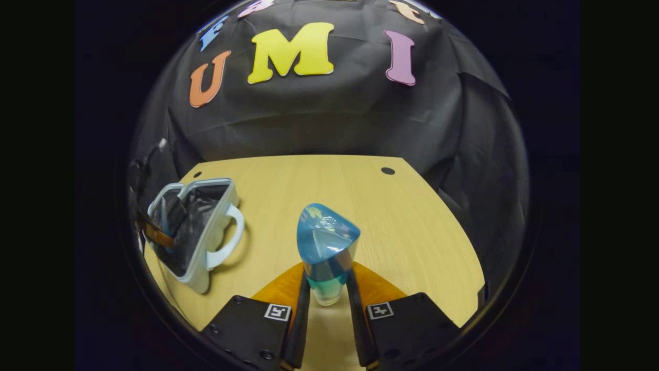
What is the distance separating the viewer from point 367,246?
1.066 ft

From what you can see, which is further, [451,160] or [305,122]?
[451,160]

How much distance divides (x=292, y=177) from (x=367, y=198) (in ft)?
0.866

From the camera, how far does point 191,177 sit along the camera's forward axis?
22.05 inches

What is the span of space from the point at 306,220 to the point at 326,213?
0.013 metres

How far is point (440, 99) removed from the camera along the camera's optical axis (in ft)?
1.966

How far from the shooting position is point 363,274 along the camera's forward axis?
0.364 feet

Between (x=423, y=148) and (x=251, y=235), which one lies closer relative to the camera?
(x=251, y=235)

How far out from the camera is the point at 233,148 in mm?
712

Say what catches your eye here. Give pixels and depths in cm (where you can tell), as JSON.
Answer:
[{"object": "pale wood-grain counter", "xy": [411, 232], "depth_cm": 35.4}, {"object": "suitcase", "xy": [201, 232]}]

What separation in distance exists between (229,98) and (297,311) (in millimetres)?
844

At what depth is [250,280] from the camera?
23.5cm

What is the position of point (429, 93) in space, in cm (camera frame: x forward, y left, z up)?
(57.6, -48.7, 50.8)

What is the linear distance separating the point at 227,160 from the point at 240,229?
0.582 m

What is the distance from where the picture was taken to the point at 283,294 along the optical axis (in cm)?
8.4

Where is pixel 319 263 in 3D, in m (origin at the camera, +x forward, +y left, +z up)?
(0.079, 0.005, -0.047)

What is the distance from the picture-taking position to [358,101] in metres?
0.583

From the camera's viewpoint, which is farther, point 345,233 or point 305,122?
point 305,122
